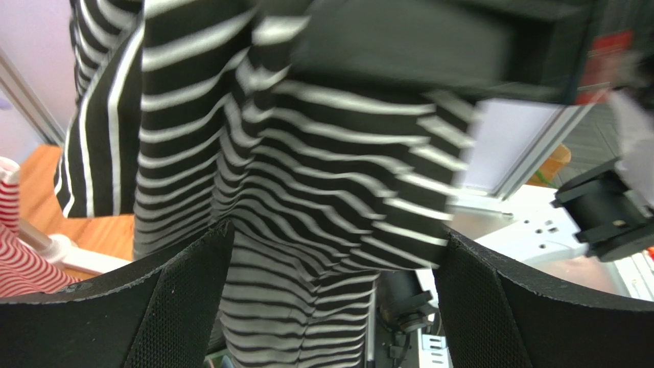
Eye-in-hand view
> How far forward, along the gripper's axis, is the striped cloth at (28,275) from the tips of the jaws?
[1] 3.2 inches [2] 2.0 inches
1
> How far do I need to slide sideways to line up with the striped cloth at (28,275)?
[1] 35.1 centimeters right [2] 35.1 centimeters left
2
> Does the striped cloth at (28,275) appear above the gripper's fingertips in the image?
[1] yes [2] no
2
